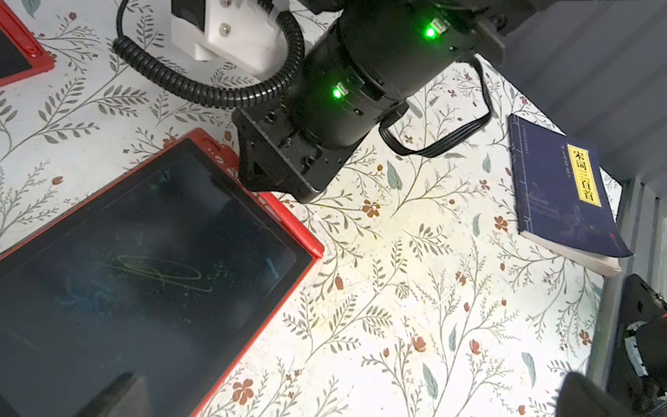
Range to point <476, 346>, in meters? 0.375 meters
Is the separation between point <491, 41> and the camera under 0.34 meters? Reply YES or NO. YES
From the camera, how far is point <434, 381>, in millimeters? 343 millimeters
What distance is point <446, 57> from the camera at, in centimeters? 17.7 centimeters
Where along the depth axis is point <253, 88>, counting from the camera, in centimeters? 20.5 centimeters
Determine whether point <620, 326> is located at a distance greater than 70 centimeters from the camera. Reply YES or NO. NO
